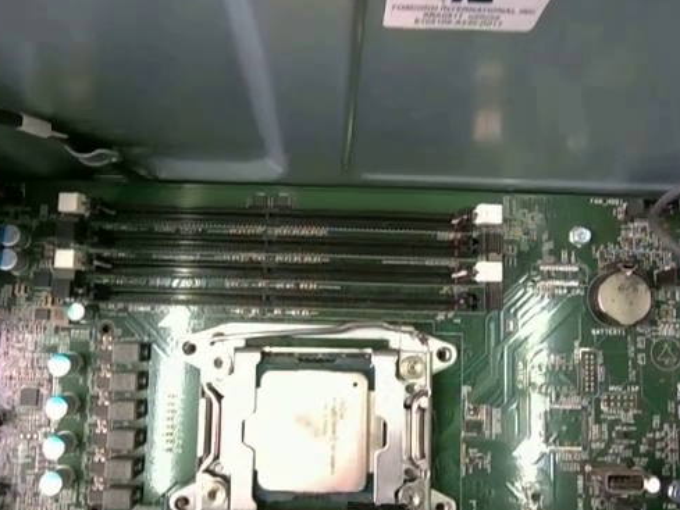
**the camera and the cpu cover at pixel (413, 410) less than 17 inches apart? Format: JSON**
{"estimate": true}

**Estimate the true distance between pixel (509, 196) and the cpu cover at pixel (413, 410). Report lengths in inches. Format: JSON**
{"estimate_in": 3.5}

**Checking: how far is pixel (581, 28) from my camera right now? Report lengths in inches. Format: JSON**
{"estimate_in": 4.5}

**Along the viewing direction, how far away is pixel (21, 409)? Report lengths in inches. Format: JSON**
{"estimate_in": 7.8}

